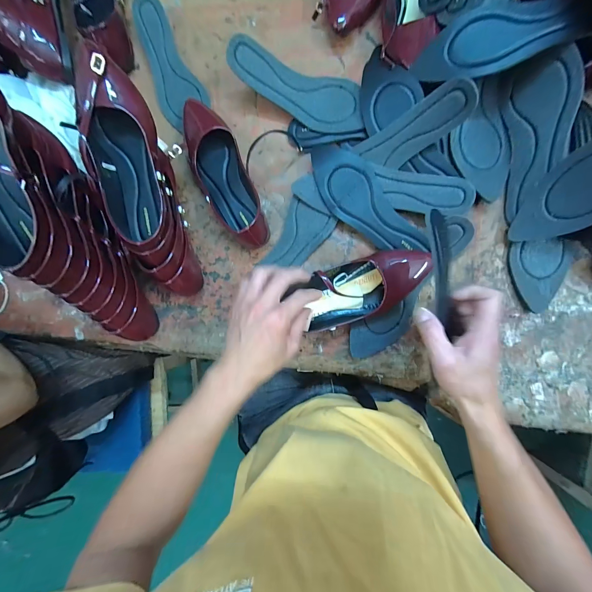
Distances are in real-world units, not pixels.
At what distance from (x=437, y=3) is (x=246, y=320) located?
52.2 cm

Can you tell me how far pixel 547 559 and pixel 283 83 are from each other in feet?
2.204

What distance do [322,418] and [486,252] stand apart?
0.348 m

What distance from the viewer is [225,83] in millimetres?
493

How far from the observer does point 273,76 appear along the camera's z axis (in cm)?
44.4

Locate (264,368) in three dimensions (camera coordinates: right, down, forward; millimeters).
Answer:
(-35, 81, 317)

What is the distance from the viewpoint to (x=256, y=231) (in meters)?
0.426

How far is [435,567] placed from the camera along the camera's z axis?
0.668 feet

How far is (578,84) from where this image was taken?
0.347m

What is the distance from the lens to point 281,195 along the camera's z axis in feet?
1.532

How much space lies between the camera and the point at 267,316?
1.008ft

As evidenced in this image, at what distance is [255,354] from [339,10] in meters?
0.546

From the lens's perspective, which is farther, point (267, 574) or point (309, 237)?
point (309, 237)

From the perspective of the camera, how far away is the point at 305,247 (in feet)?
1.486

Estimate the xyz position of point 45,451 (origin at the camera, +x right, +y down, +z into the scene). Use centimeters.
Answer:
(-43.1, 26.8, 49.0)

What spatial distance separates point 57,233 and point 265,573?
39.5cm

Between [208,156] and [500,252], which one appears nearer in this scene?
[500,252]

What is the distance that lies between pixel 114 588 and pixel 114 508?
6.9 cm

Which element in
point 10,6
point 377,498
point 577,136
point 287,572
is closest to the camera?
point 287,572

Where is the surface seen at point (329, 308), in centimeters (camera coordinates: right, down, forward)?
(5.3, 2.0, 44.7)

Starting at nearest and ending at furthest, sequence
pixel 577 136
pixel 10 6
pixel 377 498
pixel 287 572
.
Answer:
pixel 287 572, pixel 377 498, pixel 577 136, pixel 10 6

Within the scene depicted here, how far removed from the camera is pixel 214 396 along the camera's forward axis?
0.310 metres

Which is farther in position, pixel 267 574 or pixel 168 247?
pixel 168 247
